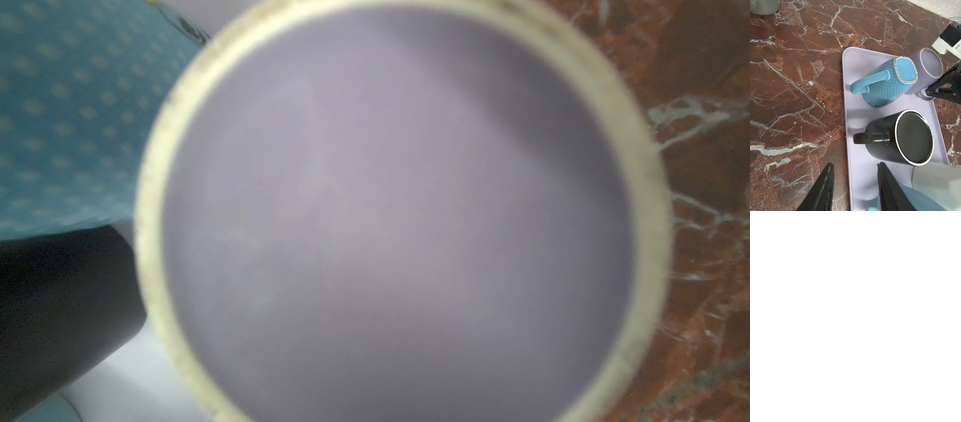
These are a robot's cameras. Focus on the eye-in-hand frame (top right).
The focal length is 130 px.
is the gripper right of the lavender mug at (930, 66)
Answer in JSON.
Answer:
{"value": false}
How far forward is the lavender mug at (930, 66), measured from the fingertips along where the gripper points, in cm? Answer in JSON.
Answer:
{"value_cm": 22.4}
